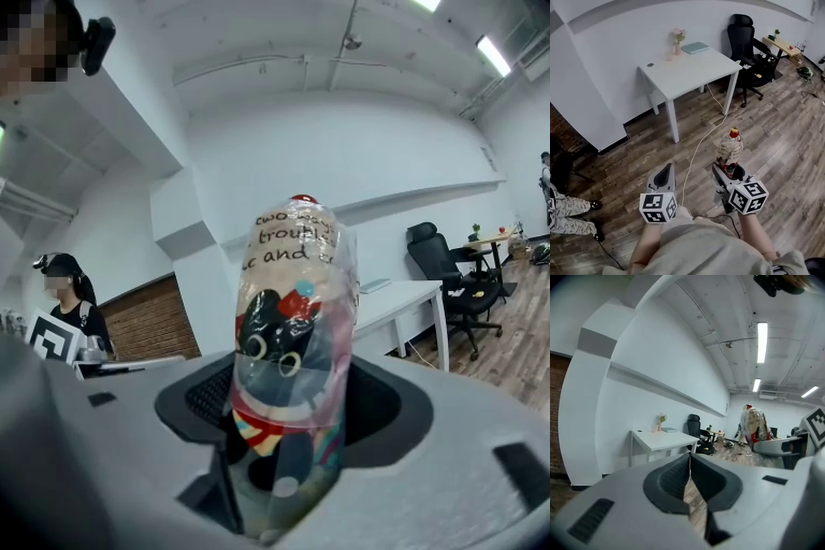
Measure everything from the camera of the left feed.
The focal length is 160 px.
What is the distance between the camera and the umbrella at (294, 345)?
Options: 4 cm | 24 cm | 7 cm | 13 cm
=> 7 cm
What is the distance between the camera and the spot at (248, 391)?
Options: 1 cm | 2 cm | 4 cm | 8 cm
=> 8 cm
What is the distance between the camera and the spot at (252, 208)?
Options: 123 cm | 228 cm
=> 123 cm
